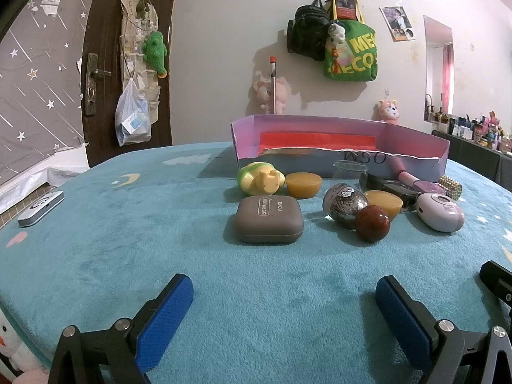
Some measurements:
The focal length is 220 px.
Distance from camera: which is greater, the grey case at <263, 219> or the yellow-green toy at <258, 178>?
The yellow-green toy.
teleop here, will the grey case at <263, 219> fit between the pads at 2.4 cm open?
No.
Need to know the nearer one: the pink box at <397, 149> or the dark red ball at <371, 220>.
The dark red ball.
